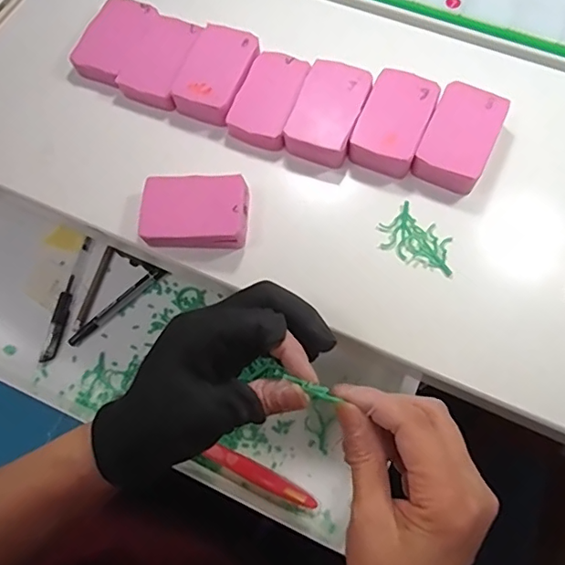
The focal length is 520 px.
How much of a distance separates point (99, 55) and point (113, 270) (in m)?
0.19

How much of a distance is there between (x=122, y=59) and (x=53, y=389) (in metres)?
0.29

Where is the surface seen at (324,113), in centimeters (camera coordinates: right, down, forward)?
(3.0, -12.0, 36.1)

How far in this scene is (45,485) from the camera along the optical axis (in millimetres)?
276

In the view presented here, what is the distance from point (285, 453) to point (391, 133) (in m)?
0.26

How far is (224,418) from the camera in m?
0.27

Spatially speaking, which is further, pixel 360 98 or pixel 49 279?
pixel 49 279

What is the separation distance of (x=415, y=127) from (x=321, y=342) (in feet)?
0.56

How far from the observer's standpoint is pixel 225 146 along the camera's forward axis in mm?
389

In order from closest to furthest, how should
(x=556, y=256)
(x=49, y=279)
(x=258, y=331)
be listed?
(x=258, y=331) → (x=556, y=256) → (x=49, y=279)

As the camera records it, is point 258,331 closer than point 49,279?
Yes

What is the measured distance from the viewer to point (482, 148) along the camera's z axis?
0.35 m

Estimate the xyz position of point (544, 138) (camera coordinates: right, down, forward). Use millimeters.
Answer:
(190, -105, 367)

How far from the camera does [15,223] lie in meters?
0.50

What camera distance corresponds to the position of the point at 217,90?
377 millimetres

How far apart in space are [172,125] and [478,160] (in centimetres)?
22.8

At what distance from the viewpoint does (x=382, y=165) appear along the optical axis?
1.174 ft

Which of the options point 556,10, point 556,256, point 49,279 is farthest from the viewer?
point 49,279

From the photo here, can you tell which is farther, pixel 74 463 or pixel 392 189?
pixel 392 189

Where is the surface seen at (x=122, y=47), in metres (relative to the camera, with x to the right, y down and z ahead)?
(-0.125, -0.185, 0.405)

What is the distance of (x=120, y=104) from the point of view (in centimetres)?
40.9

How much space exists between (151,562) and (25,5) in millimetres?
459

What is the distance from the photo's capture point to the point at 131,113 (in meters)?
0.41
